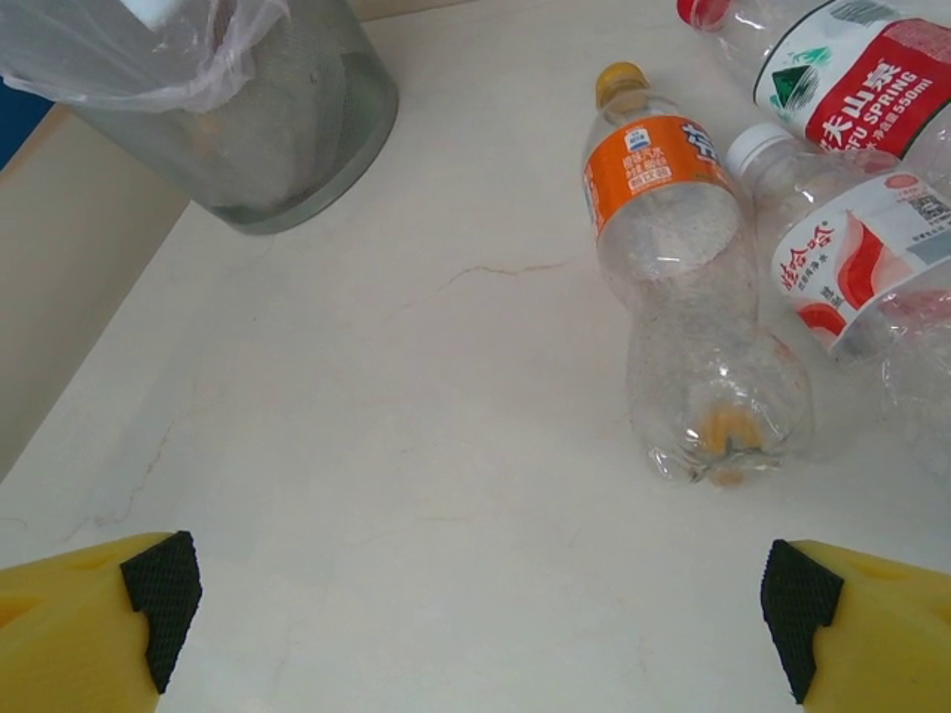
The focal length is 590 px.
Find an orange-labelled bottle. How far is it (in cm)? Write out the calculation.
Position in the image: (676, 284)
Opposite edges: (616, 295), (752, 245)
Size in pixels = sqrt((752 - 616)^2 + (295 - 245)^2) = 145 px
Physical size: about 6.5 cm
Distance = focal length * physical size / size in pixels = 590 * 6.5 / 145 = 26.4 cm
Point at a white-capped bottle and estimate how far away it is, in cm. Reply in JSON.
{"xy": [862, 245], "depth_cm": 22.2}
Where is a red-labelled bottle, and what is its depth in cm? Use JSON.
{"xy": [847, 67], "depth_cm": 27.5}
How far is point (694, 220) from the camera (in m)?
0.262
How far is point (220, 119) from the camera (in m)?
0.407
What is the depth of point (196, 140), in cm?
42.1
